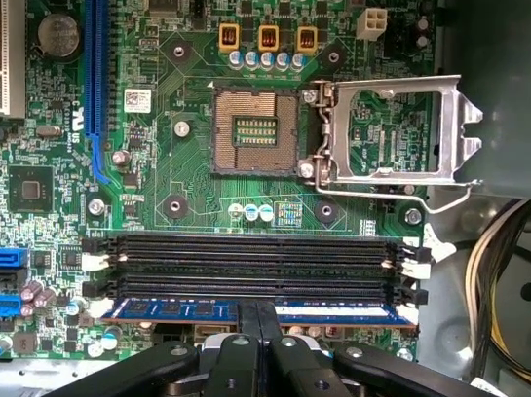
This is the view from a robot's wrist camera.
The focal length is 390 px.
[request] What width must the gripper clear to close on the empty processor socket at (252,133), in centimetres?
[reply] Maybe 4.0 centimetres.
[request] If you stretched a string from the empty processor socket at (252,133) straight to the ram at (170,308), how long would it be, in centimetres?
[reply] Roughly 9.1 centimetres in a straight line.
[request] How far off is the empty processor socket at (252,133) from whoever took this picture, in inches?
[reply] 7.4 inches or so.
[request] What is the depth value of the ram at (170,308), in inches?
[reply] Estimated at 6.9 inches.
